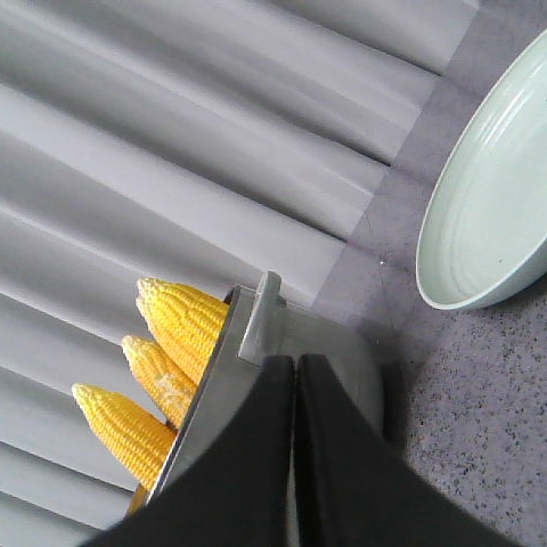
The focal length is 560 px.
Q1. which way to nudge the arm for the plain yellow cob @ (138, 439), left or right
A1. left

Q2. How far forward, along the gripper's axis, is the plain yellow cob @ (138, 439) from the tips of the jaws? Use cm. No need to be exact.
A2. 29 cm

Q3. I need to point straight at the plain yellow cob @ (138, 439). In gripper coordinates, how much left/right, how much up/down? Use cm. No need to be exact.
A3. 13 cm left, 25 cm down

